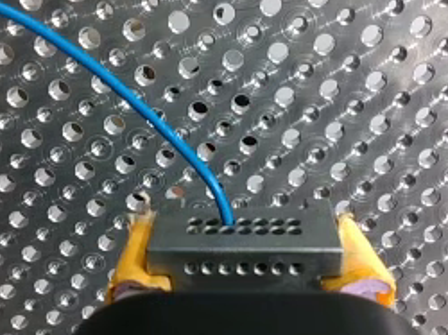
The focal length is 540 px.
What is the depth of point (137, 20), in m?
0.232
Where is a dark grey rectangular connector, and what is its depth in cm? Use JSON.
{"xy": [271, 253], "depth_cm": 11.2}
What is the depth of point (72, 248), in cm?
27.9
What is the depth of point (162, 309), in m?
0.082
